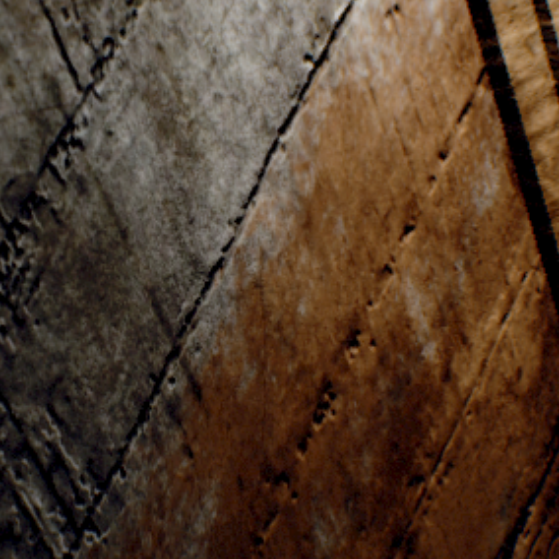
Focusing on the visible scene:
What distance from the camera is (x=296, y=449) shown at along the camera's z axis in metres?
1.02

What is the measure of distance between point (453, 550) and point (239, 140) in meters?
0.83

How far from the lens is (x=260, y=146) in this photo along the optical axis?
3.01ft

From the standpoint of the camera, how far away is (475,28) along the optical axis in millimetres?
1093

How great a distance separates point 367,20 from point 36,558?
909 mm

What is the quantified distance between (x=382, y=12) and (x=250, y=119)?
28 cm

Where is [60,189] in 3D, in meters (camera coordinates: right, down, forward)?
(-0.28, -0.12, 0.77)

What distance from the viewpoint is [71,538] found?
84cm

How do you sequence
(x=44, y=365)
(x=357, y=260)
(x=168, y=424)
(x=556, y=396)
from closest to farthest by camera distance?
(x=44, y=365) < (x=168, y=424) < (x=357, y=260) < (x=556, y=396)

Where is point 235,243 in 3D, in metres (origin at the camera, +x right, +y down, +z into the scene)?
(-0.07, -0.05, 0.92)

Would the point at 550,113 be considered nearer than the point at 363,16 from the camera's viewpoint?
No

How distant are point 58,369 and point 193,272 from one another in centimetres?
23

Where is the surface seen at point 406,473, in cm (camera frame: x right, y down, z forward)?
(20, 32, 114)

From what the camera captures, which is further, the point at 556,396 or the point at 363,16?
the point at 556,396

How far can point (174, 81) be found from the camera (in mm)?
835

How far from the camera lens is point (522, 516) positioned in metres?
1.30

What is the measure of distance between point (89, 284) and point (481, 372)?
2.38 feet

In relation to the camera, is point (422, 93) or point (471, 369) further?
point (471, 369)

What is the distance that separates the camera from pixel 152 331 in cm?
86

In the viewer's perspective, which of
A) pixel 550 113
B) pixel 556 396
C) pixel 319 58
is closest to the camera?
pixel 319 58

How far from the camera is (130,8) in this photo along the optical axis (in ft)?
2.60

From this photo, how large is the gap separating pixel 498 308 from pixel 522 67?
401 millimetres

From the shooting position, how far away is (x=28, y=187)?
2.46 ft
